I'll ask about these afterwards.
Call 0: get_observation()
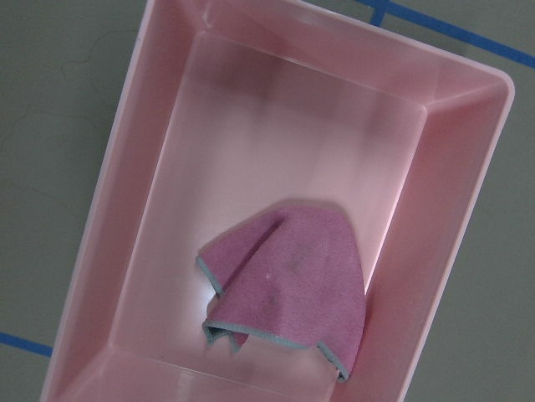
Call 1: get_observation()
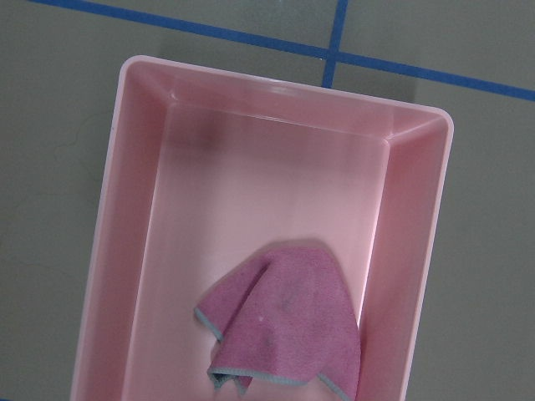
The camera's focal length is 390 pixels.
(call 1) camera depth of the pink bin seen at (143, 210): 35.4 centimeters
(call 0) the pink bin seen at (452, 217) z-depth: 27.6 centimeters
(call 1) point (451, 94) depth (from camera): 38.3 centimeters
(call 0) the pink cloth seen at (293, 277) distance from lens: 33.2 centimeters
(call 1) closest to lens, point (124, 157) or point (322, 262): Point (124, 157)
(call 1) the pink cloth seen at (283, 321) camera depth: 35.7 centimeters
